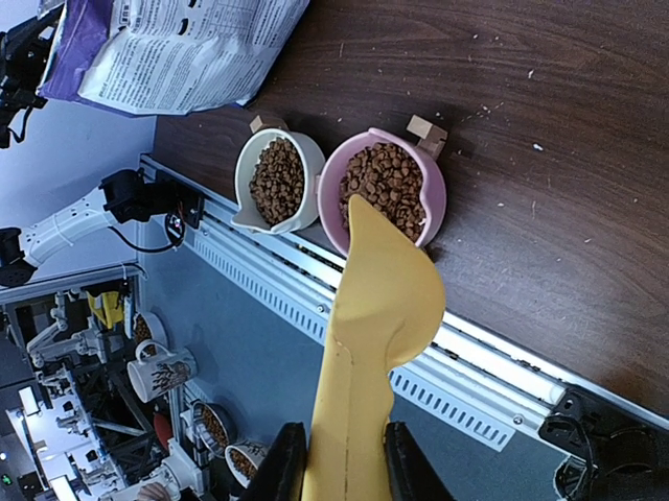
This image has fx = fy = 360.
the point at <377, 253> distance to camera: 6 inches.
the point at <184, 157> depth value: 24 inches.
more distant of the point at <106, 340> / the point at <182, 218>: The point at <106, 340>.
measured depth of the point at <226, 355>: 25 inches.
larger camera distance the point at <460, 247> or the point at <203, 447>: The point at <203, 447>.
